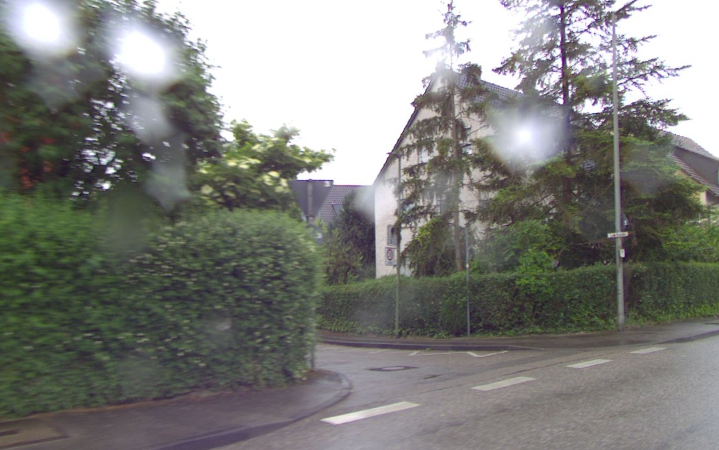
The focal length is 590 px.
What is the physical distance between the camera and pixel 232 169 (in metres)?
9.50

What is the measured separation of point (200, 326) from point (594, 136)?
15182 mm

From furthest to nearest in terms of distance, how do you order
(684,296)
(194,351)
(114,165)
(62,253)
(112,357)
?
(684,296)
(114,165)
(194,351)
(112,357)
(62,253)

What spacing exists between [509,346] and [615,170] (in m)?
7.86

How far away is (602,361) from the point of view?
10.9m

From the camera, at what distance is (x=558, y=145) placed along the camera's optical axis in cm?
1989

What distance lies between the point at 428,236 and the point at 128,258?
16.5 metres

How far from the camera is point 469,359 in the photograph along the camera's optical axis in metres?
12.1

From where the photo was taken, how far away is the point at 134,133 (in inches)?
260

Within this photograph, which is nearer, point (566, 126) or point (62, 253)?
point (62, 253)

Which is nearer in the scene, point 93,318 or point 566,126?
point 93,318

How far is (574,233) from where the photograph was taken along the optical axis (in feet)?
66.9

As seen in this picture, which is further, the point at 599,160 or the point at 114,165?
the point at 599,160

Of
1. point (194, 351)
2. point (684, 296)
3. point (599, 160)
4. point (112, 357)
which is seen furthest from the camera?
point (684, 296)

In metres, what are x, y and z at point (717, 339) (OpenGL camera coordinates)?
(8.21, -2.60, -14.94)

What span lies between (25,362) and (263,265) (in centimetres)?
311

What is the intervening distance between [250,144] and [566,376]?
635cm

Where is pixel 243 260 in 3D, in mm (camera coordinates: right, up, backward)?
(-1451, -428, -7245)

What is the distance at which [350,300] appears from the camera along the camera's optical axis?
77.0 feet

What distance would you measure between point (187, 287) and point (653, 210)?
15734 millimetres

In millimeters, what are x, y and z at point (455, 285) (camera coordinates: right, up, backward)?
(2762, -1735, -17890)

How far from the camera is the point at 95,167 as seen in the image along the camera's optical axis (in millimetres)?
7328

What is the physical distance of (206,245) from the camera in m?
6.88
